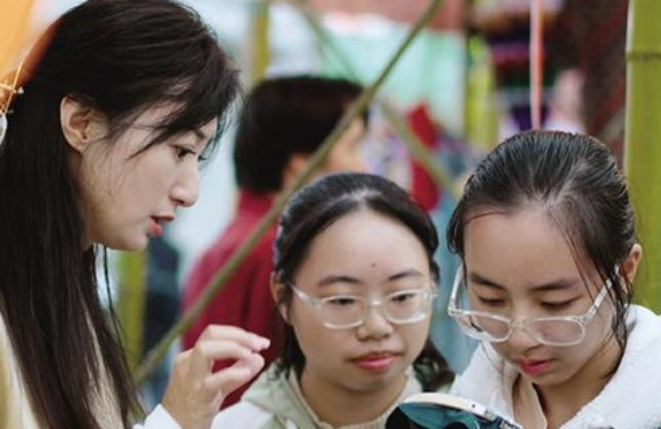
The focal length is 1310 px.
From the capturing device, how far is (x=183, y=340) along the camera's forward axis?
14.4ft

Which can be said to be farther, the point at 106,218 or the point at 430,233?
the point at 430,233

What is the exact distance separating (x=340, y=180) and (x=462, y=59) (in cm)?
387

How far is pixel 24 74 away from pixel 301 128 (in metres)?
2.13

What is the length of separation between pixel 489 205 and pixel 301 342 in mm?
770

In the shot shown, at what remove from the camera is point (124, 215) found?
213 cm

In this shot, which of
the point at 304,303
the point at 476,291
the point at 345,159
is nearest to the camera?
the point at 476,291

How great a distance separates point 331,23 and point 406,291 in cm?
431

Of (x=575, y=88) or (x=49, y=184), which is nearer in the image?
(x=49, y=184)

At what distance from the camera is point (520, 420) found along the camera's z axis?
2170mm

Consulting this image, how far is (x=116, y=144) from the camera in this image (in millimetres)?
2106

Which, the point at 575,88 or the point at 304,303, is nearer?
the point at 304,303

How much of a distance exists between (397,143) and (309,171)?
2.96 meters

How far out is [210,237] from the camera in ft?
27.2

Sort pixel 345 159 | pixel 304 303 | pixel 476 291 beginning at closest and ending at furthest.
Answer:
pixel 476 291, pixel 304 303, pixel 345 159

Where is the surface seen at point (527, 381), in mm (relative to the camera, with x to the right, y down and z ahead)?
(331, 280, 2189)

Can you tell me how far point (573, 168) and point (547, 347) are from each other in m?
0.30

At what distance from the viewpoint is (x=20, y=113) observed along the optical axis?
218cm

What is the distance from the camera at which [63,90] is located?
2142 mm

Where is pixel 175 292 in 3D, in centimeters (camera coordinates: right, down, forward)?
(-85, 43, 722)

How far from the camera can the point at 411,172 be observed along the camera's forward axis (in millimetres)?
6298

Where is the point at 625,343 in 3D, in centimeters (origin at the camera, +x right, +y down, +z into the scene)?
(47, 21, 207)

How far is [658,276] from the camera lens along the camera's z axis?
2448 millimetres
